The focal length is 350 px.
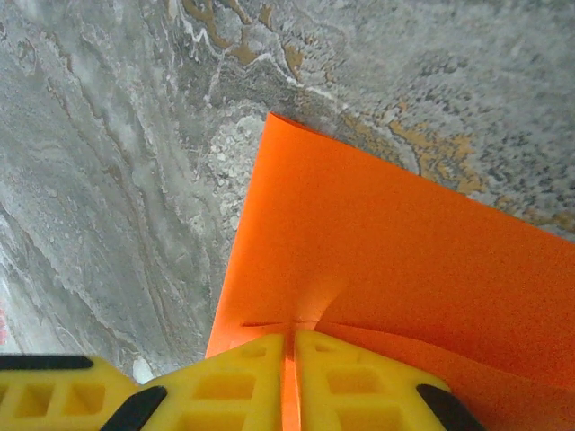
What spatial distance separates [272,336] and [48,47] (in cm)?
15.7

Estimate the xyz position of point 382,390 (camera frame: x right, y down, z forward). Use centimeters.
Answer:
(1.7, 3.2, 6.5)

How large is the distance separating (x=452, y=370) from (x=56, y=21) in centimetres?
18.2

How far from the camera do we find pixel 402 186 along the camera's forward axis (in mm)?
68

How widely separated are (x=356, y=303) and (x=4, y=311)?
344 mm

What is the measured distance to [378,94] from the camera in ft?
0.226

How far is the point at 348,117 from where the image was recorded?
0.074 metres

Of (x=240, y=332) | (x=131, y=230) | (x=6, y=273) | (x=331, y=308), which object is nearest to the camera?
(x=331, y=308)

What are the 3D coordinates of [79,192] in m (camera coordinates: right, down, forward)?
(-0.096, -0.011, 0.160)

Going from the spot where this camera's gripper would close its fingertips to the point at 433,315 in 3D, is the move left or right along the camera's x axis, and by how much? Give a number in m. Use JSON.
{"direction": "right", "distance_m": 0.027}

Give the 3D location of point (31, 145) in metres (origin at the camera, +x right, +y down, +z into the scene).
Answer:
(-0.136, -0.038, 0.184)

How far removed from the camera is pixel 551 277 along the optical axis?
0.183ft

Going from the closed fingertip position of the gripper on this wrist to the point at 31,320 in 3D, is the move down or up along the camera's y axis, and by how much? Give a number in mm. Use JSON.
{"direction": "down", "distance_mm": 40}

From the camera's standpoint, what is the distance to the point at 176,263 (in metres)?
0.123

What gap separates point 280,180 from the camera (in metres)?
0.084

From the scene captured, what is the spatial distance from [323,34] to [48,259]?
20.8 centimetres

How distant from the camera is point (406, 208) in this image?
68mm

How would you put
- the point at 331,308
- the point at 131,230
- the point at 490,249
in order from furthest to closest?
the point at 131,230
the point at 331,308
the point at 490,249

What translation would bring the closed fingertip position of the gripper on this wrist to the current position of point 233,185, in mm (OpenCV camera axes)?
(-17, -44, 5)

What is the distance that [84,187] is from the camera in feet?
0.513

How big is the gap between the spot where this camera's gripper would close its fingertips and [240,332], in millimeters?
20

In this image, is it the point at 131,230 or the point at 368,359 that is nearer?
the point at 368,359

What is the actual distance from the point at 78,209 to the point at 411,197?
0.157m

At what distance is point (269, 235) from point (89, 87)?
10.3cm

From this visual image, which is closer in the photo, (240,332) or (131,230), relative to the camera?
(240,332)

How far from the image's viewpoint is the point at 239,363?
7.2 centimetres

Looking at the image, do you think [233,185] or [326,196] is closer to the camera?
[326,196]
